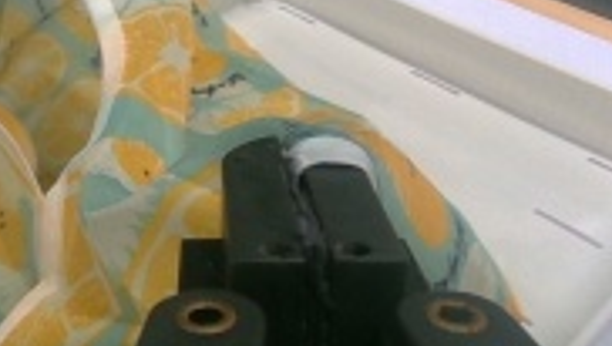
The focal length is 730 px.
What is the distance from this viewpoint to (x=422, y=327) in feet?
0.23

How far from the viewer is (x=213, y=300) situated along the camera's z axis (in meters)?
0.07

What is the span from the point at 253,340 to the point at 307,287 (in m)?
0.01

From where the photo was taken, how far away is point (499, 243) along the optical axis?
1.204 feet

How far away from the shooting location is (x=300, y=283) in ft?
0.26

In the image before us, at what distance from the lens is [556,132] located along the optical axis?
428 millimetres

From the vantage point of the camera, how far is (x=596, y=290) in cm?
34.8

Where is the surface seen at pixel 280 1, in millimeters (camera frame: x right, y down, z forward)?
(-20, -124, 527)

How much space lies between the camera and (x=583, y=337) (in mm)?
284

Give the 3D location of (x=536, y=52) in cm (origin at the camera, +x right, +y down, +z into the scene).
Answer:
(15.0, -8.0, 50.1)

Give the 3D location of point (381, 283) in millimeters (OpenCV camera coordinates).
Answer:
(8, 12, 81)

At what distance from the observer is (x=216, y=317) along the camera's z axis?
72 mm

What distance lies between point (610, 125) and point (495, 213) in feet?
0.28

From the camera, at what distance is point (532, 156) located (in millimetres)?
415

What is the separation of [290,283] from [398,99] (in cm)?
37.7
